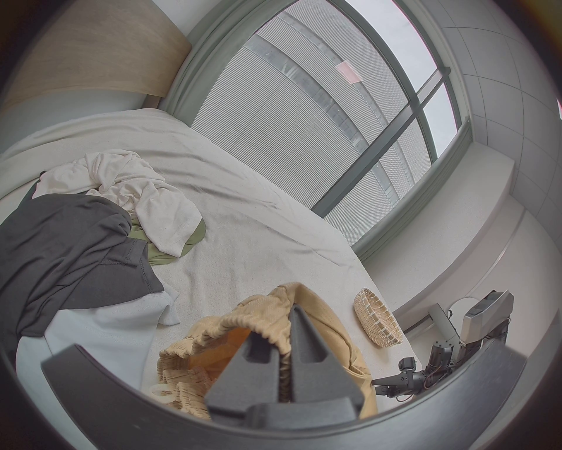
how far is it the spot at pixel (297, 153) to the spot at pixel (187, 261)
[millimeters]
approximately 1180 millimeters
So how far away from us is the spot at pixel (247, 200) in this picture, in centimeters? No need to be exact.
approximately 59 centimeters
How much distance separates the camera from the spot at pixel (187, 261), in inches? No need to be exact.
approximately 10 inches
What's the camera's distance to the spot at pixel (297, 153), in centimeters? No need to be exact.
approximately 118 centimeters
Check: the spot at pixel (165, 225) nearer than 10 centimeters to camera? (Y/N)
N
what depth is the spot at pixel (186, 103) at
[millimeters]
approximately 704 millimeters
